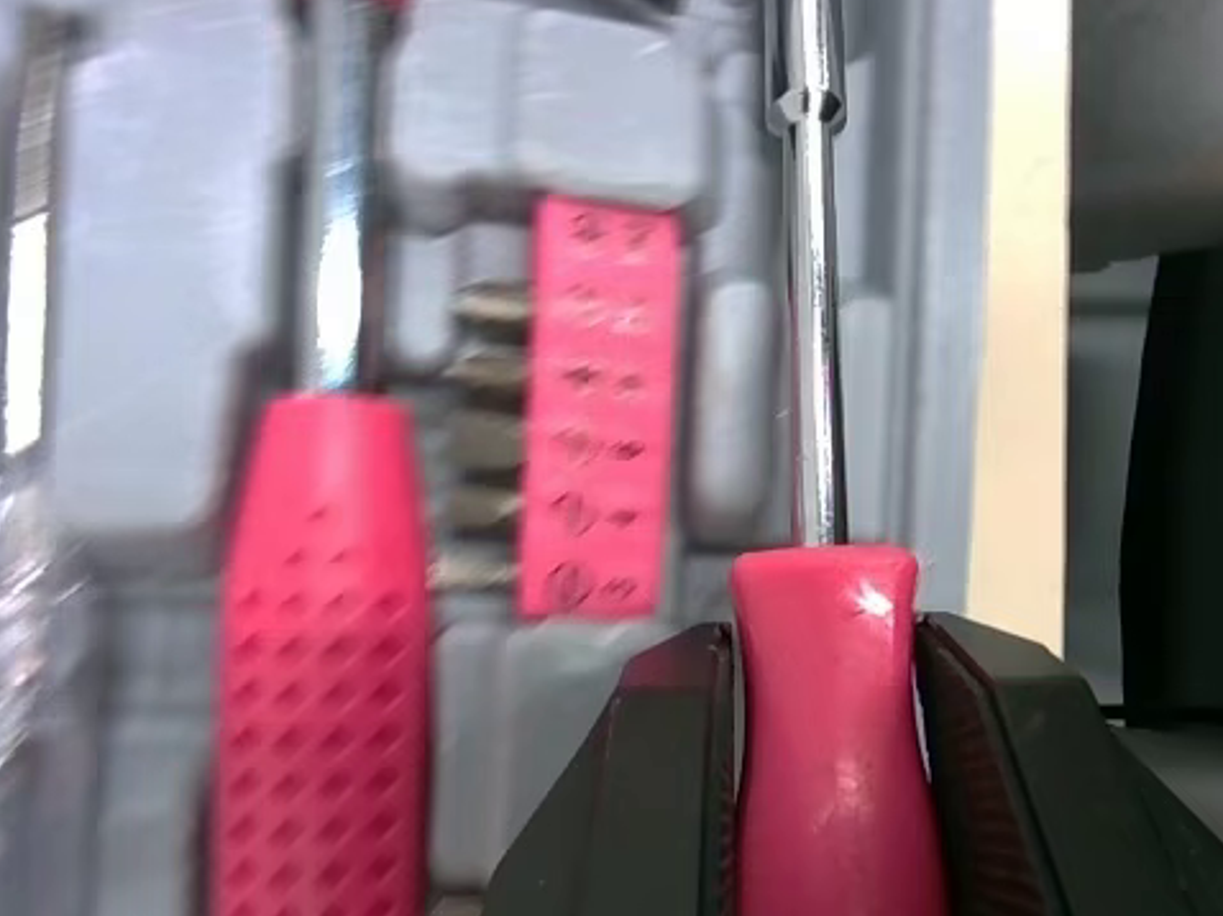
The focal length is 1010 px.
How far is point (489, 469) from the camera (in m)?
0.112
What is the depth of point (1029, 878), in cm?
6.4
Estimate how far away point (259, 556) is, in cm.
10.5
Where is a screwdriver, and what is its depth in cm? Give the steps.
Location: (323, 666)
Endpoints: (228, 561), (425, 565)
Apparent size = √((425 - 228)² + (565 - 561)²) = 197 px
Physical size ≈ 2.0 cm
Depth = focal length × physical size / apparent size = 1010 × 2.0 / 197 = 10.3 cm
